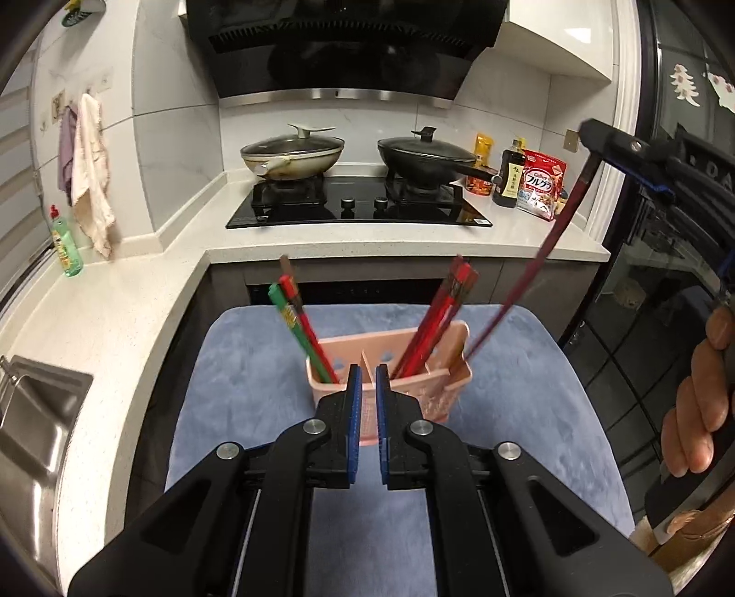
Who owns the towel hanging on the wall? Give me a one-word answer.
Unknown
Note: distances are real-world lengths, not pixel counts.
Calculate the distance from pixel (171, 386) to pixel (168, 139).
63 centimeters.
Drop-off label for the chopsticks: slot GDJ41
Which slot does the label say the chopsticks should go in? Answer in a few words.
Slot GDJ41
Distance between the blue mat at pixel (239, 368) and the pink perforated utensil basket at pixel (437, 391) please
31 centimeters.
The snack bag at pixel (542, 184) — depth?
87 centimeters.
Need depth of the blue mat at pixel (239, 368) from the camera.
41 centimeters.
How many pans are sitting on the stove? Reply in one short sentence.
There are two pans on the stove.
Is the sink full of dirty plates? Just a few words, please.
No, no plates there.
